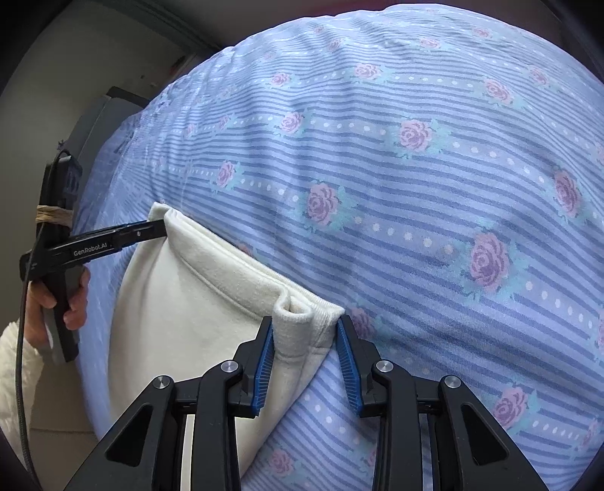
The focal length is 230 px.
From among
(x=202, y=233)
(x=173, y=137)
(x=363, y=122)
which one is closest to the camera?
(x=363, y=122)

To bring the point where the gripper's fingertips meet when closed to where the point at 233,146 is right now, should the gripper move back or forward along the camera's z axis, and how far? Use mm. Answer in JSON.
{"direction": "forward", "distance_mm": 34}

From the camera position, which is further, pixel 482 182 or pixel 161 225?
pixel 161 225

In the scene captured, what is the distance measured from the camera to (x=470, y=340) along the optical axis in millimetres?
69

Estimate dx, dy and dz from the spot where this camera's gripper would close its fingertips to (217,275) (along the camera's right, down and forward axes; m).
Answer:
(-0.055, -0.025, 0.007)

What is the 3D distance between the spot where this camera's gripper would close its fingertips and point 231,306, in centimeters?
4.5

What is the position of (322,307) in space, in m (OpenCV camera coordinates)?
(0.008, 0.022, 0.103)

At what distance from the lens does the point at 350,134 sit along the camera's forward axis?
4.50 inches

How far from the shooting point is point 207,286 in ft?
0.471

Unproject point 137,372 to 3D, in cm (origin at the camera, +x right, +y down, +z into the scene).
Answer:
(-17.8, 12.2, 17.5)

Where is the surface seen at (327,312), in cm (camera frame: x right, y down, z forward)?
(1.0, 2.4, 10.2)

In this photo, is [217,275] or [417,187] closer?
[417,187]

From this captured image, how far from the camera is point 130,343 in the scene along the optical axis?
0.607 ft

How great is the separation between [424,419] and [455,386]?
0.025 meters

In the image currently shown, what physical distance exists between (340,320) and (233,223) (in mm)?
91

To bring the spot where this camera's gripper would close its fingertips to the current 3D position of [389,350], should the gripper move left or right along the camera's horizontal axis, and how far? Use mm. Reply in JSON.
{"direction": "right", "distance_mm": 34}

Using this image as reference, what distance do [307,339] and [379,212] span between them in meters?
0.066

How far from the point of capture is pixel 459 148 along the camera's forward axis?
83mm

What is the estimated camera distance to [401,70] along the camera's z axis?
106 millimetres

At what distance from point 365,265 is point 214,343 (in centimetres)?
10.2

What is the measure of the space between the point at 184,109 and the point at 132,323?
1.034ft

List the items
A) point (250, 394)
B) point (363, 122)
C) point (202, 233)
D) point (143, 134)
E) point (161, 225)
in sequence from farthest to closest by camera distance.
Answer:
point (143, 134)
point (161, 225)
point (202, 233)
point (363, 122)
point (250, 394)

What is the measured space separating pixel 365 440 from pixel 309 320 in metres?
0.065

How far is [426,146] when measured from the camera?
9.2cm

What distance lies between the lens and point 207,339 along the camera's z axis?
13.5 cm

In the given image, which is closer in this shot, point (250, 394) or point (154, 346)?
point (250, 394)

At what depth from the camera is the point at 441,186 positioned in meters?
0.086
